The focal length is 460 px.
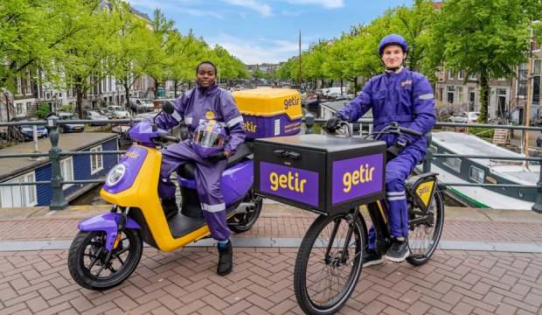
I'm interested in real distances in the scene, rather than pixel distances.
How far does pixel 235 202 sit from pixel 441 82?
51951mm

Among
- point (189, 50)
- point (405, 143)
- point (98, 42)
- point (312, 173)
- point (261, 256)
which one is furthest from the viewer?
point (189, 50)

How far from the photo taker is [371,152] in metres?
3.02

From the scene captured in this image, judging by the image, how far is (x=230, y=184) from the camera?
161 inches

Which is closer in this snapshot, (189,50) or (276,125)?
(276,125)

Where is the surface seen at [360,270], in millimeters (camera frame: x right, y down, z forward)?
(655, 827, 3371)

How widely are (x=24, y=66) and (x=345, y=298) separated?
70.6ft

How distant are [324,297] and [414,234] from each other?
141 cm

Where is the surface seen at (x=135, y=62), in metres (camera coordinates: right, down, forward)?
(-10.52, -7.39, 35.94)

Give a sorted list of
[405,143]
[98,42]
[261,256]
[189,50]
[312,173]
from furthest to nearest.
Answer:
1. [189,50]
2. [98,42]
3. [261,256]
4. [405,143]
5. [312,173]

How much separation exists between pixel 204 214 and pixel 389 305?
62.5 inches

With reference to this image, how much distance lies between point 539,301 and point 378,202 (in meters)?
1.38

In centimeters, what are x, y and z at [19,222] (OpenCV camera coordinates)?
(-280, 73, 514)

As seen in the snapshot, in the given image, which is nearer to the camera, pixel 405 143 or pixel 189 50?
pixel 405 143

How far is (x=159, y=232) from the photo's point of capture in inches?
142

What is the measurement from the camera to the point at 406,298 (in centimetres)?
342

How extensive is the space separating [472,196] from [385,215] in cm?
1229

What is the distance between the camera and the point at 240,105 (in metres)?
4.66

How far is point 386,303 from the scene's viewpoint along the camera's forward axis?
11.0 ft

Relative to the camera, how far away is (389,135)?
375 cm

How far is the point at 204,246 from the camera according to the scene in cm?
443

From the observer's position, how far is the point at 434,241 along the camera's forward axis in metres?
4.23

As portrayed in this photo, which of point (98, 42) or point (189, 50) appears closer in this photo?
point (98, 42)
